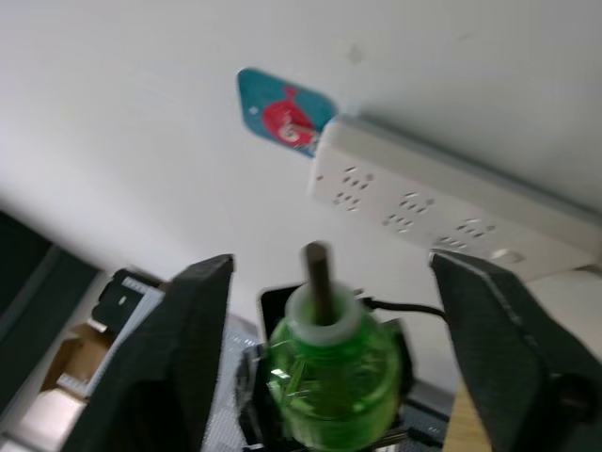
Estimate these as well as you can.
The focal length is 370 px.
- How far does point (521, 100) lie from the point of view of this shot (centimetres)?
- around 17.7 centimeters
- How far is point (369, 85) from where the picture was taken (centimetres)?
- around 20.8 centimeters
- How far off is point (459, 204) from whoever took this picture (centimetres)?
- around 22.0 centimeters
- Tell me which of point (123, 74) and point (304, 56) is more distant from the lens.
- point (123, 74)
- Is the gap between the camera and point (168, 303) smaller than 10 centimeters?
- yes
